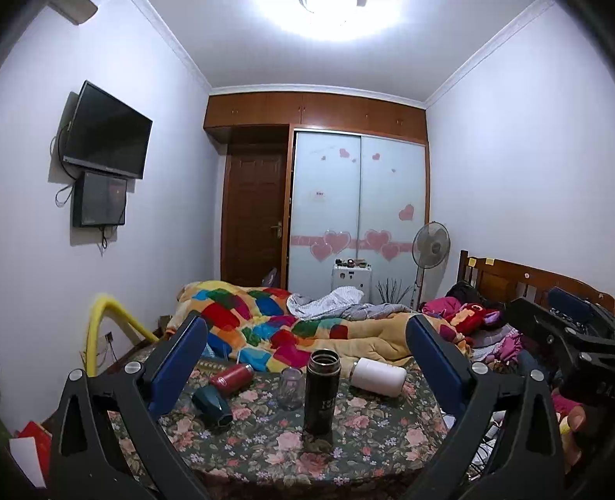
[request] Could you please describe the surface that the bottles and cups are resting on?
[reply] They are resting on a dark surface with a floral pattern of pink flowers and green leaves.
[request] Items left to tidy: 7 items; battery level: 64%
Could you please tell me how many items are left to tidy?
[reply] 7 items.
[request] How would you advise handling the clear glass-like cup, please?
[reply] Please grip it gently and keep it upright, as it may be fragile.
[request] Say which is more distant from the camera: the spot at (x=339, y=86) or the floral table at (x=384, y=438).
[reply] The spot at (x=339, y=86)
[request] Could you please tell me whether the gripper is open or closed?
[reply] It is open.
